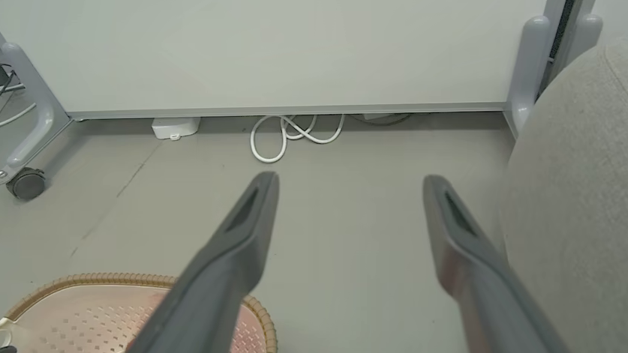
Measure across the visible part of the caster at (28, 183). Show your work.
Actual span ≈ 6.7 cm
Edge pixels: (15, 196), (42, 171)
Apparent span = sqrt((42 - 15)^2 + (196 - 171)^2) = 37 px
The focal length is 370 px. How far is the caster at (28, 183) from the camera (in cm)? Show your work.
Depth = focal length * actual span / apparent span = 370 * 6.7 / 37 = 67.0 cm
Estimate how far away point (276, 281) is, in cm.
53.9
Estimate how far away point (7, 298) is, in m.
0.549
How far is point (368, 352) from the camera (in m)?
0.459
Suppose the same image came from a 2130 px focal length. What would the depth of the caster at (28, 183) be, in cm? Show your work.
Depth = focal length * actual span / apparent span = 2130 * 6.7 / 37 = 385.7 cm
